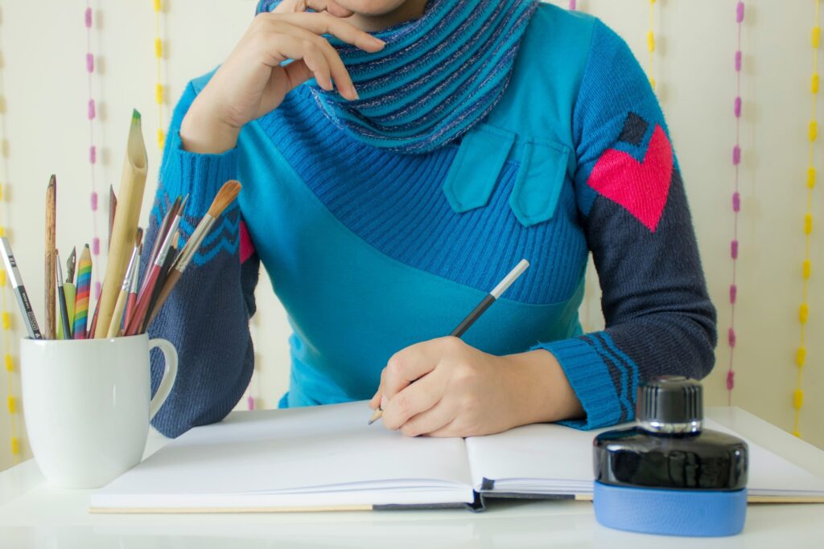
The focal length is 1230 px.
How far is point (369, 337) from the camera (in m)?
1.073
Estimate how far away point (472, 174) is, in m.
1.057
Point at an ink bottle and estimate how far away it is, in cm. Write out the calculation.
Position in the image: (671, 468)
Edge pixels: (638, 390), (717, 535)
Apparent size = √((717 - 638)² + (535 - 390)²) = 165 px
Actual size ≈ 8.8 cm
Distance = focal length · actual size / apparent size = 1230 · 8.8 / 165 = 65.6 cm
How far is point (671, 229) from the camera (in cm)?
98.6
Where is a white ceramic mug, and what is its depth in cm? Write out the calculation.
Position in the image: (90, 405)
Edge pixels: (48, 481), (131, 336)
Apparent size = √((131 - 48)² + (481 - 336)²) = 167 px
Actual size ≈ 10.6 cm
Distance = focal length · actual size / apparent size = 1230 · 10.6 / 167 = 78.1 cm
